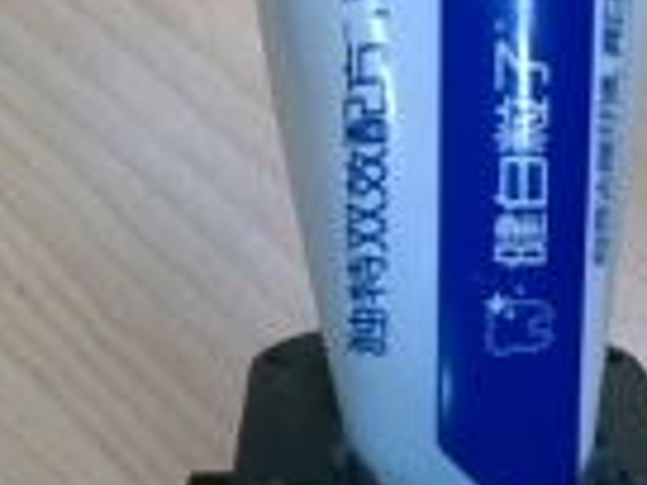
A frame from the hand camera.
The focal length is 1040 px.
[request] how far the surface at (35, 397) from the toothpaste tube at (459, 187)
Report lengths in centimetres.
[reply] 15.8cm
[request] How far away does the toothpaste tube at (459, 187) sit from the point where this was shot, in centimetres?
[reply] 7.5cm
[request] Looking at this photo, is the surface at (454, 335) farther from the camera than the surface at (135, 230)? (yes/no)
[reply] no
